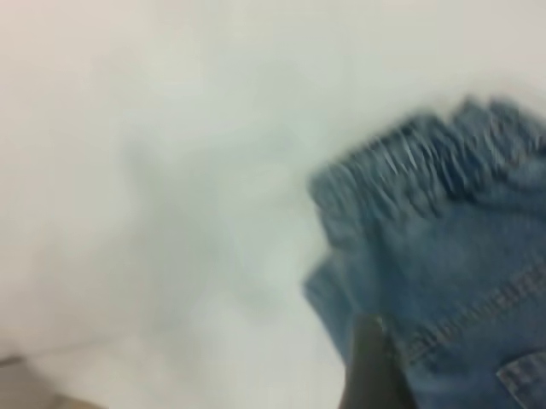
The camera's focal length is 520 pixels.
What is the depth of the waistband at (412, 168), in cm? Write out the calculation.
Real size: about 14.6 cm
Edges: (321, 214), (523, 113)
Size in pixels = sqrt((523 - 321)^2 + (214 - 113)^2) = 226 px
Distance from the camera = focal length * real size / size in pixels = 520 * 14.6 / 226 = 33.6 cm
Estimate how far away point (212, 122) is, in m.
0.40
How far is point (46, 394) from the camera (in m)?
0.43
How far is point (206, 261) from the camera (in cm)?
40.2
